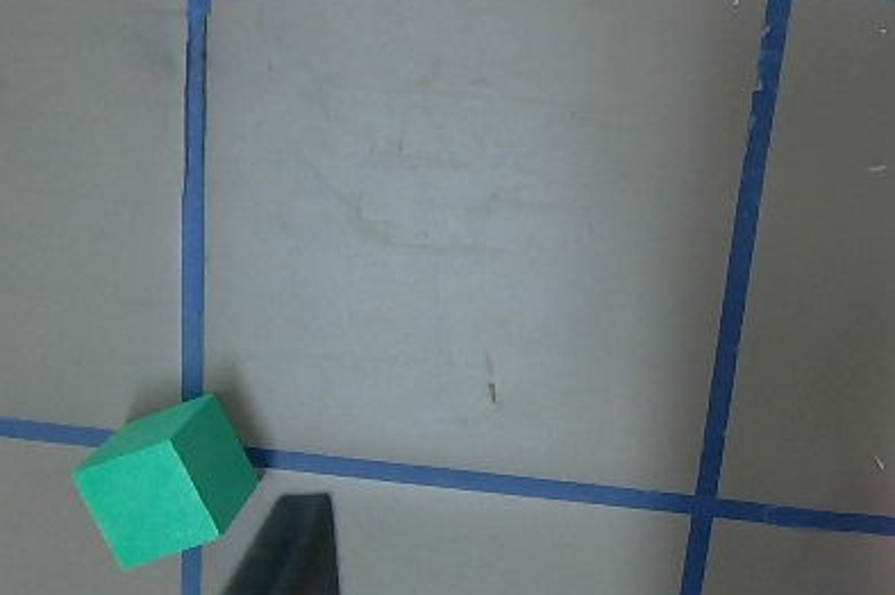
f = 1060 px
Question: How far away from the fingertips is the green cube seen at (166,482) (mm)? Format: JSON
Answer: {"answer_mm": 337}

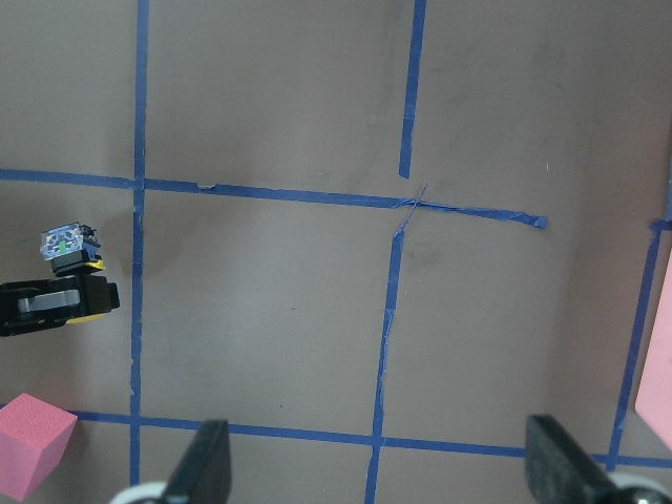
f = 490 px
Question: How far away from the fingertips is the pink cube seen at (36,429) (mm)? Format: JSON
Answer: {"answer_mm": 424}

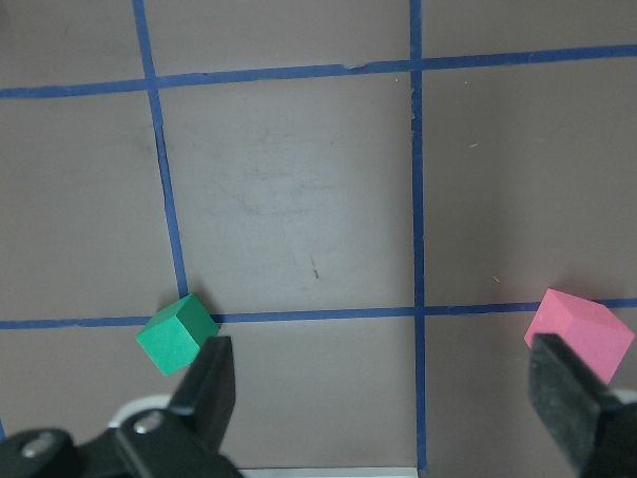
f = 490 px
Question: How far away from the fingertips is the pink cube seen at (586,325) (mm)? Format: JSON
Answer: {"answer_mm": 337}

